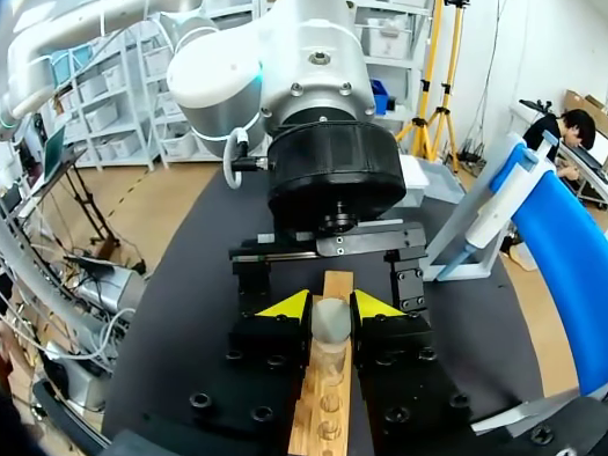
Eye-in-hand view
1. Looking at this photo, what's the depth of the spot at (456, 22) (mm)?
around 999 mm
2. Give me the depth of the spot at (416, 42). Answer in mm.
around 1385 mm
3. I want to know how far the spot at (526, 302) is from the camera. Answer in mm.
around 978 mm
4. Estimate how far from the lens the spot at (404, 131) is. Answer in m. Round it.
around 1.54 m
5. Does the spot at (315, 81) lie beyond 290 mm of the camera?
no
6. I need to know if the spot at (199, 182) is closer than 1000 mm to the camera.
no
